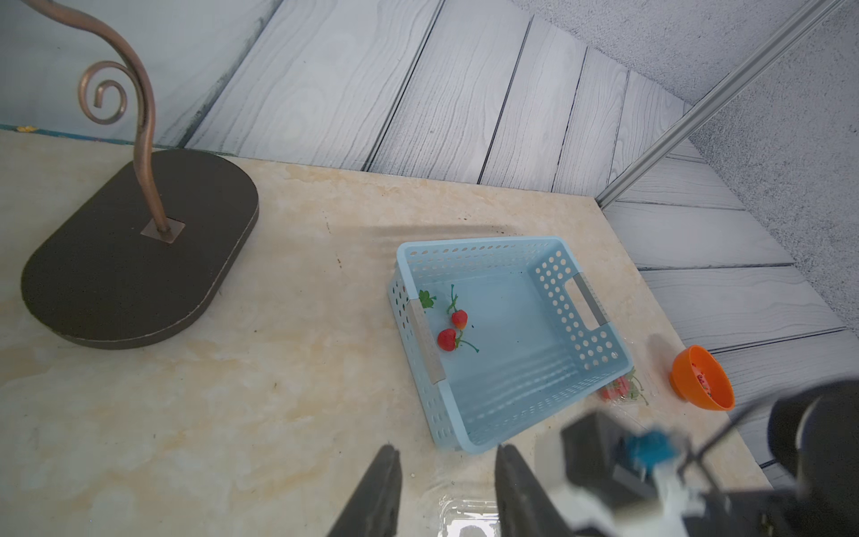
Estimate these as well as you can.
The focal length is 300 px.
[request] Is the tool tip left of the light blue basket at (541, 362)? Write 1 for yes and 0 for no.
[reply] 1
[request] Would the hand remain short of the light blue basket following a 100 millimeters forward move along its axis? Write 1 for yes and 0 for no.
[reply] 1
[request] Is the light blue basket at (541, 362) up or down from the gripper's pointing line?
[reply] down
